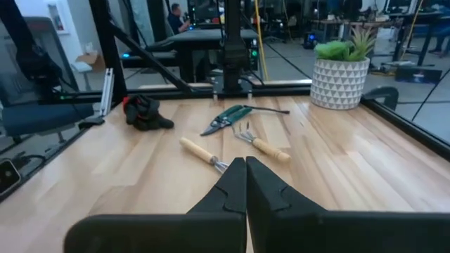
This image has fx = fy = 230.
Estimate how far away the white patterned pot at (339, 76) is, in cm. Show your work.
True size ≈ 12.4 cm
Opposite edges: (340, 61), (340, 109)
Size in the image = 109 − 61 = 48 px
Distance from the camera = focal length × true size / size in the image = 230 × 12.4 / 48 = 59.4 cm
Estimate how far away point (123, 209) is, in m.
0.32
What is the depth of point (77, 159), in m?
0.44
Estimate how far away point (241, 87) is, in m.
0.72
